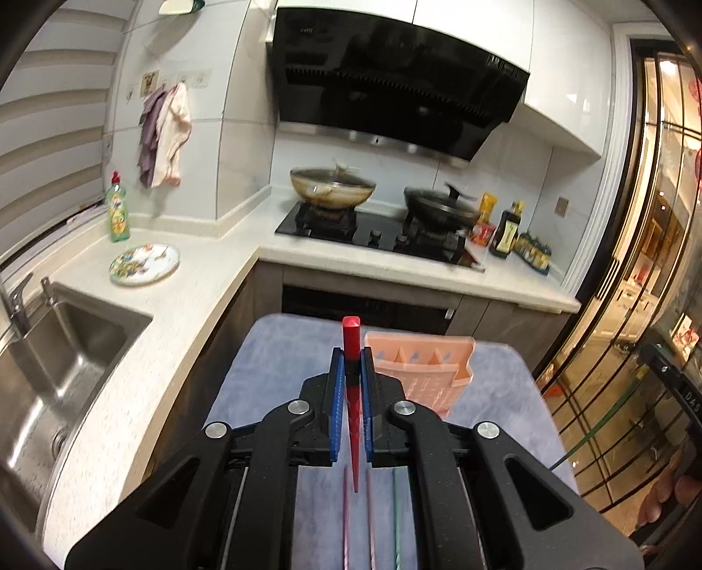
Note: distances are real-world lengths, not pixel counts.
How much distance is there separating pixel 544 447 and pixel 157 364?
2.410ft

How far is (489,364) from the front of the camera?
0.579m

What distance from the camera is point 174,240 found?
2.263ft

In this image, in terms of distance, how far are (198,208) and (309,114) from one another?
2.077 ft

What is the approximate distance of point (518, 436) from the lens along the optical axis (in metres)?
0.397

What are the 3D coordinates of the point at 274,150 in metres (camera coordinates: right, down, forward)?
(-0.368, -0.640, 1.141)

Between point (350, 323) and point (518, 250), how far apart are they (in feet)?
4.803

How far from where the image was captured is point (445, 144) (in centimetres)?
104.1

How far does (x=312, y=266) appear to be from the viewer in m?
0.789

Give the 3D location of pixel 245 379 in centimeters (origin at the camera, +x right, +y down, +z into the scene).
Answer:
(-19.5, 17.3, 44.6)

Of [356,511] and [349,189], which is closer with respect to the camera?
[356,511]

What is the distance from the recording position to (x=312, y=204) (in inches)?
37.05

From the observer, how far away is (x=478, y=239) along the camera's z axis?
46.90 inches

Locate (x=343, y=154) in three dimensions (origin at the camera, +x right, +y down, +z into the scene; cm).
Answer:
(-4.0, -60.7, 115.9)

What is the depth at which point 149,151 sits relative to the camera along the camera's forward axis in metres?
0.544

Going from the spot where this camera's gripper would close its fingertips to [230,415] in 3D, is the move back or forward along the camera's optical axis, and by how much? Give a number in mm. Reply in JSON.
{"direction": "forward", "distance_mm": 243}

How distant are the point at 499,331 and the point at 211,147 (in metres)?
1.190

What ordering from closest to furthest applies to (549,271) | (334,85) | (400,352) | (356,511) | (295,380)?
(356,511) < (400,352) < (295,380) < (334,85) < (549,271)

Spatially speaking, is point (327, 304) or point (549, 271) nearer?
point (327, 304)

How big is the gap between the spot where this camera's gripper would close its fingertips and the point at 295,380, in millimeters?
382

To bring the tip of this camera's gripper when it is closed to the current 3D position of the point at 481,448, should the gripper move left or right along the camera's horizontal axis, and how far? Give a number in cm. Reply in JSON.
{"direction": "right", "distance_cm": 3.2}

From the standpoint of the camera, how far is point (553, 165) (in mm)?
1086

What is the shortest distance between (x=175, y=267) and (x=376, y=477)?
2.070 ft

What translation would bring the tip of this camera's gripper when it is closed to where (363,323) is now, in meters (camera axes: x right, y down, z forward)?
(0.040, 0.098, 0.788)

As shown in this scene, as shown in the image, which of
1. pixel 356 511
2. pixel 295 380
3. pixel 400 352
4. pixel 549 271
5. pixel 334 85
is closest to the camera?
pixel 356 511

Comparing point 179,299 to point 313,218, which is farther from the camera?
point 313,218

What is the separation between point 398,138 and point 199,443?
1.231 meters
